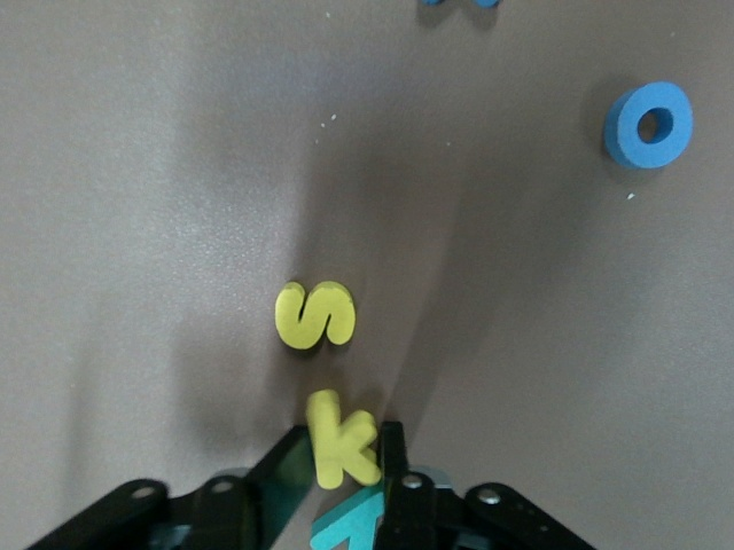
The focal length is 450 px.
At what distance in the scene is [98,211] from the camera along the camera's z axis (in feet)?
0.432

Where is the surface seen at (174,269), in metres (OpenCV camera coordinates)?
(-0.061, -0.003, 0.138)

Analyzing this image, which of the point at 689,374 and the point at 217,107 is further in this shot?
the point at 689,374

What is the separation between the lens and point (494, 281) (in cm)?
14.8

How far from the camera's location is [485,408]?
0.519ft

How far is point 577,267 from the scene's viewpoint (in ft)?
0.490

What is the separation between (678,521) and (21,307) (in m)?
0.252

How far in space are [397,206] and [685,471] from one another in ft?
0.506

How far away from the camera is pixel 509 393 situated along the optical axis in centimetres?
15.8

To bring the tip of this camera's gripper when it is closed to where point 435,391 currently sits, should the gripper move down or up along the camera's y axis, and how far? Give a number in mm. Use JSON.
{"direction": "up", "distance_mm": 23}

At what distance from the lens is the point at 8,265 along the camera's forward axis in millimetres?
133

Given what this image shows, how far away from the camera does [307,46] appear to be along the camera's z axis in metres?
0.127

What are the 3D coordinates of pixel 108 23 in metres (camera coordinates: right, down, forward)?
(-0.072, -0.071, 0.121)

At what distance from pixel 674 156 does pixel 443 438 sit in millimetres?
120

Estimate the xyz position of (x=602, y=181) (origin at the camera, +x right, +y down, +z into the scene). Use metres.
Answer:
(0.076, -0.032, 0.144)

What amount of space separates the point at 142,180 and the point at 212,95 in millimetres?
33

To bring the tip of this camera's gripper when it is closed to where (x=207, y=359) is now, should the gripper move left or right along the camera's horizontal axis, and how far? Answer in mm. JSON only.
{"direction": "left", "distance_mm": 43}

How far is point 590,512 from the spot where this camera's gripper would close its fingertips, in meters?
0.101

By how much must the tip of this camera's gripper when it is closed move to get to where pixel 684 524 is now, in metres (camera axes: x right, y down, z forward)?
(0.137, 0.036, 0.014)

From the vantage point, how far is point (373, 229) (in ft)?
0.461

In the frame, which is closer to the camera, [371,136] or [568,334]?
[371,136]

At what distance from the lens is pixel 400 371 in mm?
152

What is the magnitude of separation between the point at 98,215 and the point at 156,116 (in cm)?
3.5

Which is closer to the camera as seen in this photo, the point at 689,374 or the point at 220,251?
the point at 220,251

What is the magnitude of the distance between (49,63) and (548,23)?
0.143 m
